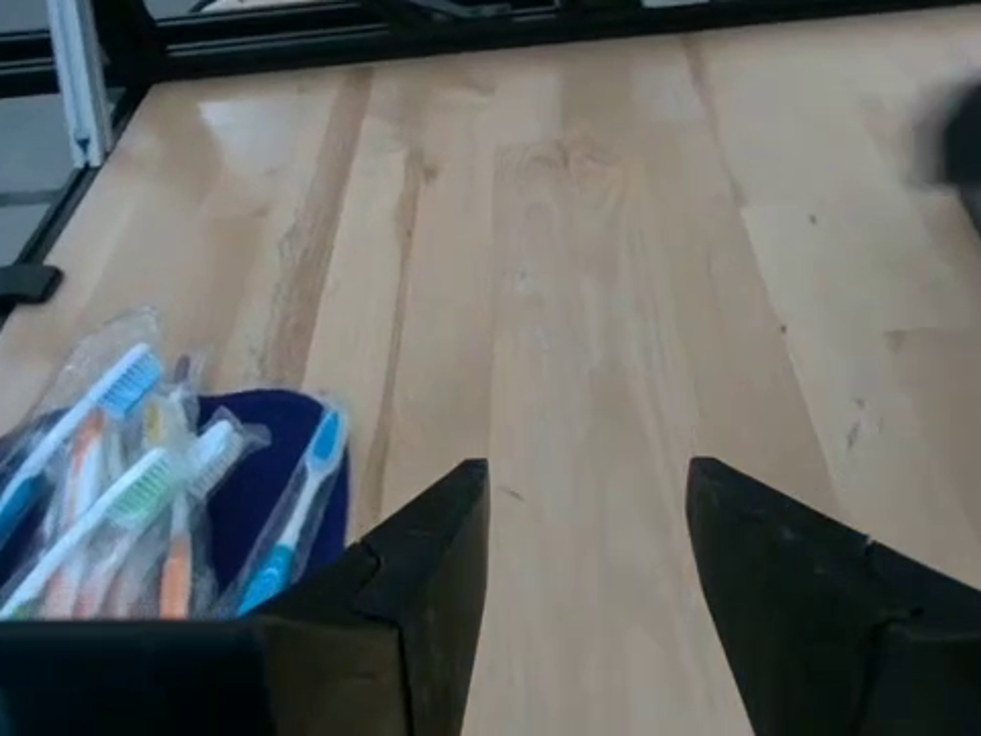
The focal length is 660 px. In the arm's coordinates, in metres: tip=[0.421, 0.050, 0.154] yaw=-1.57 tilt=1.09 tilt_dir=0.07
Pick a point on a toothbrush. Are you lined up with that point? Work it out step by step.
Toothbrush: pixel (117, 391)
Spot straight below the gripper: (605, 722)
Gap right in the picture ≈ -0.185 m
Gap up in the picture ≈ 0.108 m
Picture right, in the arm's axes = (cos(yaw), sin(yaw)) = (cos(-1.57), sin(-1.57)) = (0.001, -1.000)
Picture up, in the arm's axes = (-sin(yaw), cos(yaw)) = (1.000, 0.001)
Move = gap right · picture right + gap up · picture up = -0.185 · (0.001, -1.000) + 0.108 · (1.000, 0.001) = (0.108, 0.185) m
Target = tip + move = (0.421, 0.050) + (0.108, 0.185) = (0.529, 0.235) m
Length of the move = √(0.108² + 0.185²) = 0.214 m
Lined up (within 0.02 m)? 0.214 ≥ 0.02, so no
